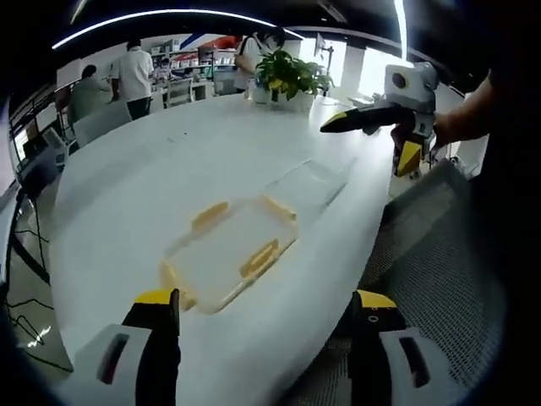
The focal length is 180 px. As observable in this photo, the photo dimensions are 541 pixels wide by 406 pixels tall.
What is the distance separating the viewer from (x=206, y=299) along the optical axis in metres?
0.18

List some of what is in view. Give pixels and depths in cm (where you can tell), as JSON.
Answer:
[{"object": "clear plastic container", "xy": [229, 255]}, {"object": "potted plant", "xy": [291, 80], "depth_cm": 68.6}, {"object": "clear lid", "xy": [309, 184]}, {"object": "white table", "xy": [152, 170], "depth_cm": 35.6}, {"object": "mesh chair", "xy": [439, 254]}]

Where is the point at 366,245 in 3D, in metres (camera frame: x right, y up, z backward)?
(0.156, -0.059, -0.251)

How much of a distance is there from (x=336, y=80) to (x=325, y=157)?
18.068ft

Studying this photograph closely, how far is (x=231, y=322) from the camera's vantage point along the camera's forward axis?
162 mm

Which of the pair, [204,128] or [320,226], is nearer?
[320,226]

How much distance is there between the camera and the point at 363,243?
0.26 meters

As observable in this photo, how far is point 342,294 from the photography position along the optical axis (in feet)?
0.63

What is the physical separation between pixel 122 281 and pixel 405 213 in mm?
504

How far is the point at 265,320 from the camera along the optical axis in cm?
16.8

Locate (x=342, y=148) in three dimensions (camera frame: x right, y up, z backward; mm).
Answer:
(240, 195, -522)

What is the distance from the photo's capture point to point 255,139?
1.646 ft

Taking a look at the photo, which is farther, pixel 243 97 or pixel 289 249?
pixel 243 97

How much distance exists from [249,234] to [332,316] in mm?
157

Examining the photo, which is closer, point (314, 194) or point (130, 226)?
point (130, 226)

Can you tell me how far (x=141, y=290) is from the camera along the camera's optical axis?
0.17m

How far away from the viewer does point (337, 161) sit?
44.5 centimetres

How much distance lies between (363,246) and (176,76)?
5.12m
